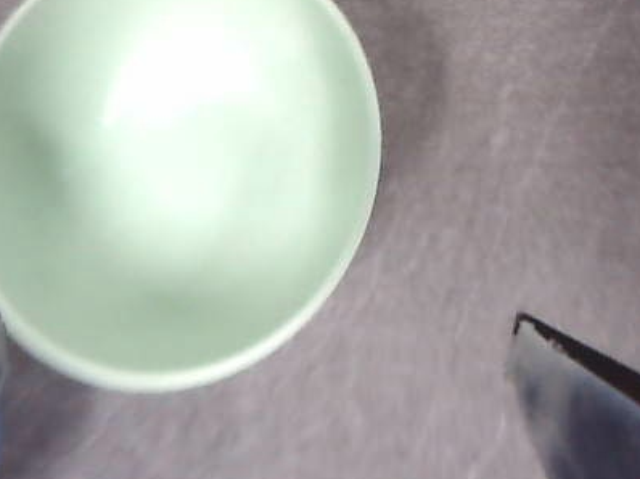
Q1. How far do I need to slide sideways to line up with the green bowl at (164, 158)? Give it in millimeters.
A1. left: 36 mm

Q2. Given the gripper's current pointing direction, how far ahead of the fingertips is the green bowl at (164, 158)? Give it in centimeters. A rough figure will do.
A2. 14 cm

